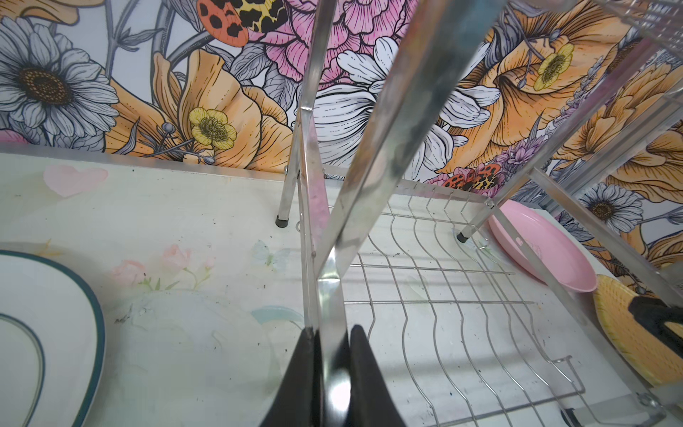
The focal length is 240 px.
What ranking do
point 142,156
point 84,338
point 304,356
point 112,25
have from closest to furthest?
point 304,356 → point 84,338 → point 112,25 → point 142,156

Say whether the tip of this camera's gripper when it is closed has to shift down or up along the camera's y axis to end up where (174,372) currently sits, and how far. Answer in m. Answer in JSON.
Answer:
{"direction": "down", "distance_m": 0.068}

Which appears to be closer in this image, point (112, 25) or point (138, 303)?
point (138, 303)

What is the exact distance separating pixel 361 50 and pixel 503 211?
42.2 centimetres

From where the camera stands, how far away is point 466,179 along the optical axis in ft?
1.751

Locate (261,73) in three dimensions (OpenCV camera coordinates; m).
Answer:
(-0.091, -0.156, 0.303)

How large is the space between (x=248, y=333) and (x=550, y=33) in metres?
0.541

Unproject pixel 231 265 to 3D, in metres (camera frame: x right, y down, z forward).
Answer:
(-0.109, 0.059, 0.256)

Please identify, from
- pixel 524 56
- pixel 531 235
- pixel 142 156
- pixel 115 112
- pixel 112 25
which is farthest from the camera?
pixel 531 235

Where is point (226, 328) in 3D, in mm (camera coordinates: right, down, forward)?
(-95, 102, 214)

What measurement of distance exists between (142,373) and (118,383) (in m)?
0.013

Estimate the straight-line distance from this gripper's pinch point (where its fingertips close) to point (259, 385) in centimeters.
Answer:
14.4

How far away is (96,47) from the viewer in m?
0.254

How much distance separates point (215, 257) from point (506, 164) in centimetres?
59.4

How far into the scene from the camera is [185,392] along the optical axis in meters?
0.178

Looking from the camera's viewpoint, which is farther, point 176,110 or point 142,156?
point 142,156

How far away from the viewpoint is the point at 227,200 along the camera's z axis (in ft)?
1.027

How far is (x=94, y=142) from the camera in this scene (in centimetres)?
31.7

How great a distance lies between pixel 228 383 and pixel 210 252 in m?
0.119

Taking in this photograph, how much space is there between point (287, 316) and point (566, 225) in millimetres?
788

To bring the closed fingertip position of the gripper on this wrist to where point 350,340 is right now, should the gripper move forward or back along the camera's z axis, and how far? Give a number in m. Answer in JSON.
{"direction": "back", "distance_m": 0.019}

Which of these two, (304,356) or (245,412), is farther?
(245,412)

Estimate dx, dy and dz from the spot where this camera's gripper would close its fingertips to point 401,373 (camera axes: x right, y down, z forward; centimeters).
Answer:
(6.7, 10.3, 14.0)

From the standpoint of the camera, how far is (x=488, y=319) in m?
0.314

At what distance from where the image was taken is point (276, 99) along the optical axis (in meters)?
0.330

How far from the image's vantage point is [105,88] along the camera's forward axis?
281 mm

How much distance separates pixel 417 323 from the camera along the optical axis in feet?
0.909
